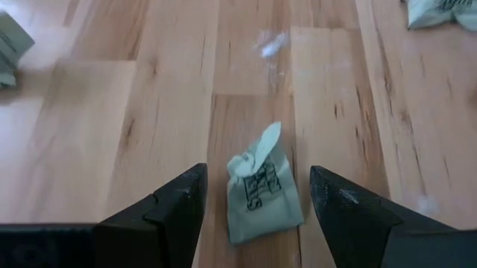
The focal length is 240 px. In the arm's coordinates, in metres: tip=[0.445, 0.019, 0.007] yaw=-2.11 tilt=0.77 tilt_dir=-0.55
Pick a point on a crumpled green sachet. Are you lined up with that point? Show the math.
Crumpled green sachet: at (261, 190)
Going straight down, the gripper lands at: (262, 178)
Gap right in the picture ≈ -0.001 m
Gap up in the picture ≈ -0.005 m
Picture right, in the arm's axes = (cos(yaw), sin(yaw)) = (cos(-2.11), sin(-2.11)) = (-0.513, -0.858)
Picture up, in the arm's axes = (-sin(yaw), cos(yaw)) = (0.858, -0.513)
Move = gap right × picture right + gap up × picture up = -0.001 × (-0.513, -0.858) + (-0.005) × (0.858, -0.513) = (-0.004, 0.003) m
Target = tip + move = (0.445, 0.019) + (-0.004, 0.003) = (0.441, 0.022) m
Length of the move = √((-0.004)² + 0.003²) = 0.005 m
Lined up (within 0.02 m)? 0.005 < 0.02, so yes
